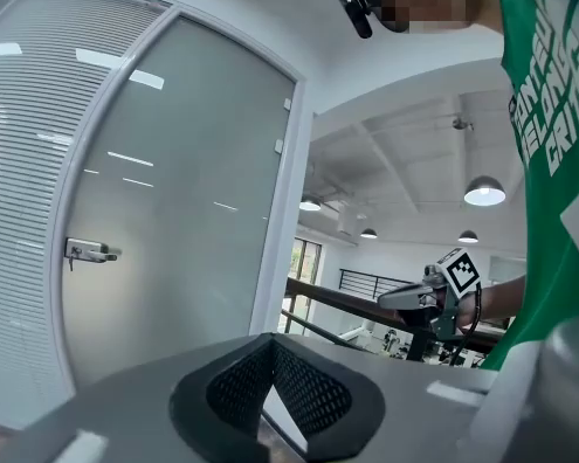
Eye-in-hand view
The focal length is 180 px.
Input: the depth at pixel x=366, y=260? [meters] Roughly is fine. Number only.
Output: 5.71
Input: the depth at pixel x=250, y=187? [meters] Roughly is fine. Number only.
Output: 0.84
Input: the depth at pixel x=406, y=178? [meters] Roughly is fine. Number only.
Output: 3.68
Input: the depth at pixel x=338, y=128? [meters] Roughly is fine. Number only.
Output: 1.15
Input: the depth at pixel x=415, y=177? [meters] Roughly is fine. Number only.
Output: 3.55
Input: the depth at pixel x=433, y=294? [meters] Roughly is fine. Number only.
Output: 0.27
